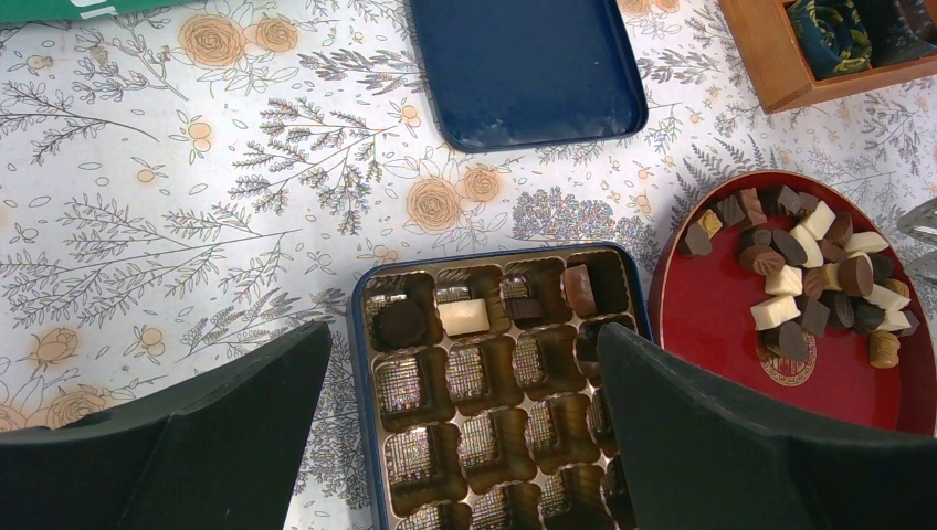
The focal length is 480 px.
how far forward along the gripper's axis is the cream-white chocolate @ (772,311) relative to the finger tips
144mm from the fingertips.
Sideways, where's the red plate @ (704,292) compared to the fingertips?
Probably 195mm to the right.
teleop check: sideways distance from claw to the cream-white chocolate @ (772,311)?
It's 253mm to the right.
Is the tray @ (528,60) left or right of the gripper, and by how much?
That's 49mm to the right.
